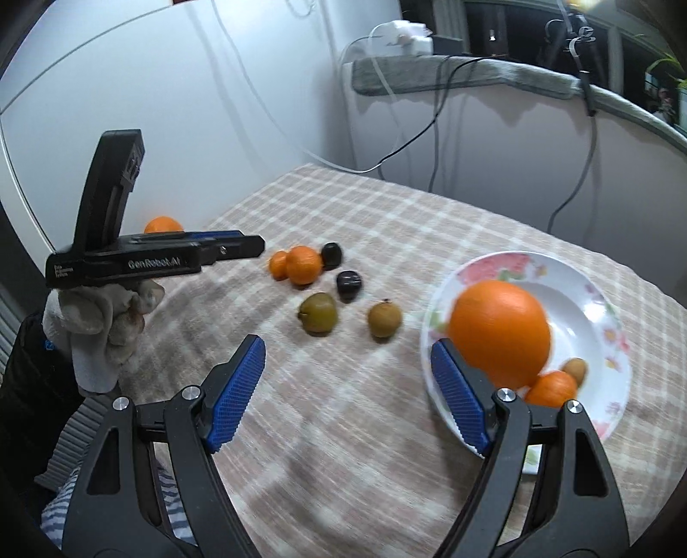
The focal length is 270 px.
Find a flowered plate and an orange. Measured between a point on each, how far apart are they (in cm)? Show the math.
Flowered plate: pixel (530, 272), depth ≈ 19.0 cm
Orange: pixel (304, 262), depth ≈ 24.6 cm
Gap across the image ≈ 20.1 cm
Depth gap = 24.6 - 19.0 = 5.6 cm
Straight-line distance = sqrt(gap across the image^2 + depth gap^2) = sqrt(20.1^2 + 5.6^2) = 20.9 cm
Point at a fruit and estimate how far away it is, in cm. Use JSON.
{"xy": [499, 330], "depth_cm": 12.1}
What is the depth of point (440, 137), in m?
0.43
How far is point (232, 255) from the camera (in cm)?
19.0
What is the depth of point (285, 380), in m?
0.19
